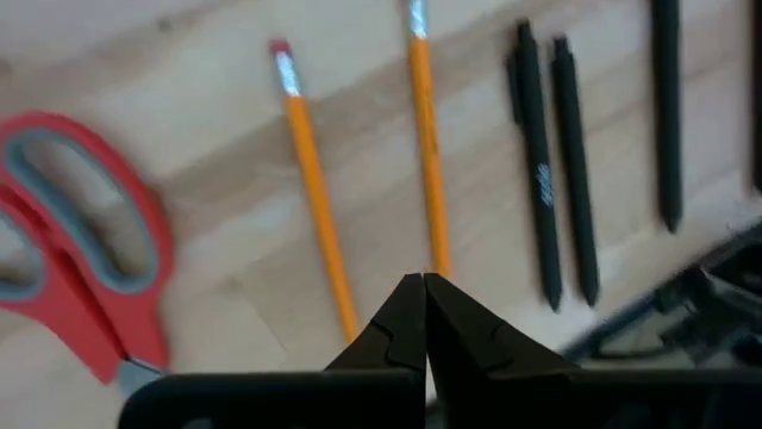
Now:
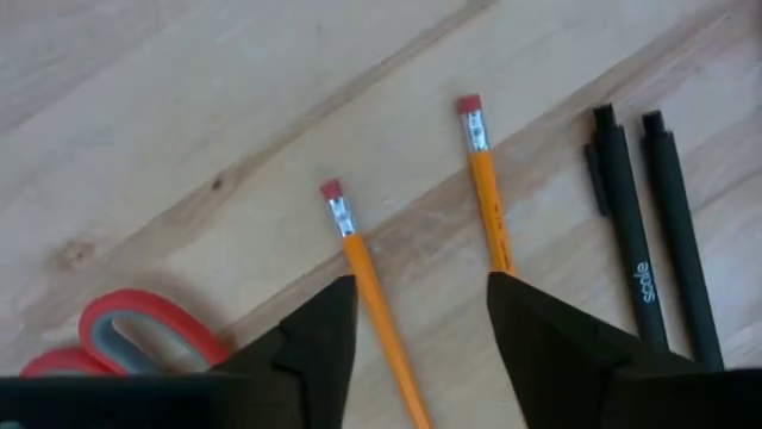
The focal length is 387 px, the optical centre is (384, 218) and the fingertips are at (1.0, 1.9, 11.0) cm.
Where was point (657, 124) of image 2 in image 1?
[564, 48]
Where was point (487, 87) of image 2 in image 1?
out of view
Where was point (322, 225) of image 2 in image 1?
[267, 83]
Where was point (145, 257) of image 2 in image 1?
[75, 91]
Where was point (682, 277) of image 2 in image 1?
[573, 188]
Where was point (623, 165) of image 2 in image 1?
[534, 78]
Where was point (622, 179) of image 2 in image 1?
[533, 91]
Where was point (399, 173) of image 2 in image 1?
[345, 47]
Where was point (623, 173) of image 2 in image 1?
[534, 86]
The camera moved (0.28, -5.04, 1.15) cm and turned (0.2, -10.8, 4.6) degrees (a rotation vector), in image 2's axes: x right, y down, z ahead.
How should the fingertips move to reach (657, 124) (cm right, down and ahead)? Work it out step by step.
In image 1: (564, 48)
Lens distortion: small
Without the rotation = (564, 48) rotated by (-0.2, 10.8, -4.6) degrees = (645, 12)
Parallax in y = 12 - 124 = -112 px
Pixels from centre = 12 - 218 = -206 px
Depth = (focal length * move down - pixels from centre * move ahead) / parallax = (387 * (-5.04) - (-206) * 1.15) / (-112) = (-1950.48 - (-236.9)) / (-112) = -1713.58 / (-112) = 15.3 cm
Right of the camera ~ 11.0 cm
Down from the camera ~ -3.8 cm
Offset = (right, down, depth) - fingertips = (11.0, -3.8, 15.3) - (1.0, 1.9, 11.0) = (10.0, -5.7, 4.3) cm
If I closed now, would that point be between the fingertips? no
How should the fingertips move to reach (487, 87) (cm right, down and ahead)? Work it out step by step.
In image 1: out of view, so can't triangulate
Depth ~ 14.1 cm
Right of the camera = (x - centre x) * depth / focal length = (487 - 384) * 14.1 / 387 = 3.8 cm
Down from the camera = (y - centre y) * depth / focal length = (87 - 218) * 14.1 / 387 = -4.8 cm
Offset = (right, down, depth) - fingertips = (3.8, -4.8, 14.1) - (1.0, 1.9, 11.0) = (2.8, -6.7, 3.1) cm
If I closed now, would that point be between the fingertips? no
